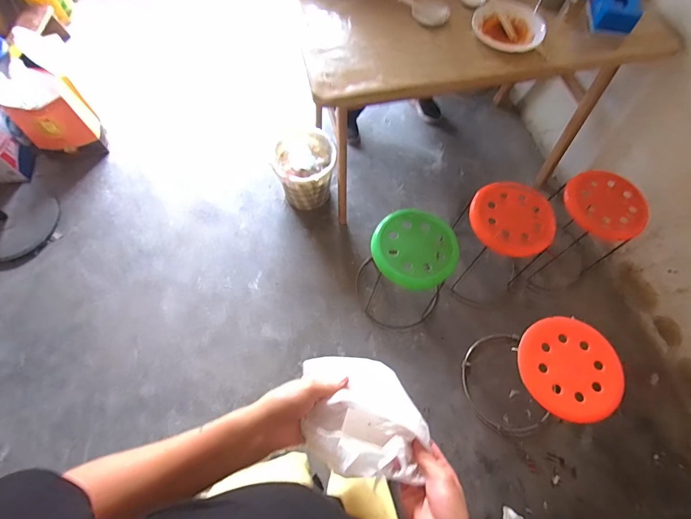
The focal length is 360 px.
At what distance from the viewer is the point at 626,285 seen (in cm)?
147.2

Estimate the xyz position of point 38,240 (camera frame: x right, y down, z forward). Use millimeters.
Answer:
(-1290, -80, 1522)

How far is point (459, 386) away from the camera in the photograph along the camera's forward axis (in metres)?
1.406

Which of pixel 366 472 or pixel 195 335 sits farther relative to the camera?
pixel 195 335

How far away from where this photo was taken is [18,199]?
1565mm

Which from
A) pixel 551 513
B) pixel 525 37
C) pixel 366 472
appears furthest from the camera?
pixel 551 513

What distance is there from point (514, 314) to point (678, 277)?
571mm

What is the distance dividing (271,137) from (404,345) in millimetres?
1416

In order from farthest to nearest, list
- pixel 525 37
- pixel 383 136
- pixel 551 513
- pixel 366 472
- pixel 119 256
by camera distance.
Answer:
pixel 383 136 → pixel 119 256 → pixel 551 513 → pixel 525 37 → pixel 366 472

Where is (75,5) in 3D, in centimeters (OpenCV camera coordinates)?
(-136.3, -128.3, 182.8)

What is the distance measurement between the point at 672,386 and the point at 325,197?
1542mm

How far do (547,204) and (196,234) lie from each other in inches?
55.76

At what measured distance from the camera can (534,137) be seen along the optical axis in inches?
72.40

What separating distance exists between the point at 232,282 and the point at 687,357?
176.4 centimetres

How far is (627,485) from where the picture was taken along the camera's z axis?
1.261 metres

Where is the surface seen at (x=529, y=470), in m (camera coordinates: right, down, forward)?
(0.651, 0.749, 1.286)

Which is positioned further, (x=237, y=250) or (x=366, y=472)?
(x=237, y=250)

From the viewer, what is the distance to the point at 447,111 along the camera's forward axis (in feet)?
5.901

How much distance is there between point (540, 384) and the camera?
1.005 metres

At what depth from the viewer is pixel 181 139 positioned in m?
1.858

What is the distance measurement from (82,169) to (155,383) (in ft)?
3.480

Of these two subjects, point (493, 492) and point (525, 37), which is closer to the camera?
point (525, 37)

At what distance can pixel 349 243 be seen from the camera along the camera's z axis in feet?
5.265
